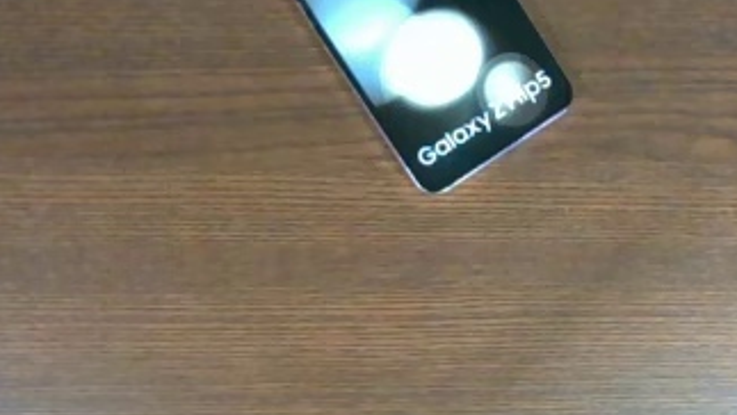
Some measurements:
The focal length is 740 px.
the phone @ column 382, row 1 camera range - 282mm.
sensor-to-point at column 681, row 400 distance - 286mm.
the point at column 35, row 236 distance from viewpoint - 290mm.
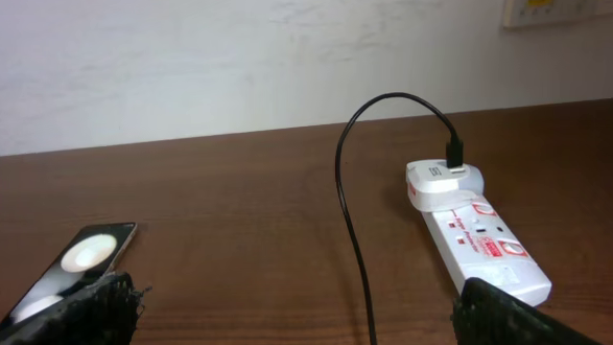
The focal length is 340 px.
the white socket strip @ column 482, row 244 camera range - 299mm.
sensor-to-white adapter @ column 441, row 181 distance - 335mm.
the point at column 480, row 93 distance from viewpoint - 606mm.
